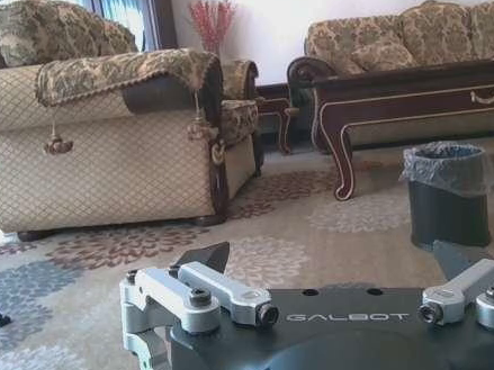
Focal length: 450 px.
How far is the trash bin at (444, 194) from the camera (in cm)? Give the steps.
True size: about 20.6 cm
Edges: (410, 198), (488, 191)
Apparent size = sqrt((488 - 410)^2 + (198 - 191)^2) = 78 px
Depth = focal length * true size / apparent size = 450 * 20.6 / 78 = 118.8 cm
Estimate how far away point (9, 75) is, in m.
1.533
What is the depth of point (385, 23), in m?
3.433
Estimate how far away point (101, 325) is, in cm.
102.2
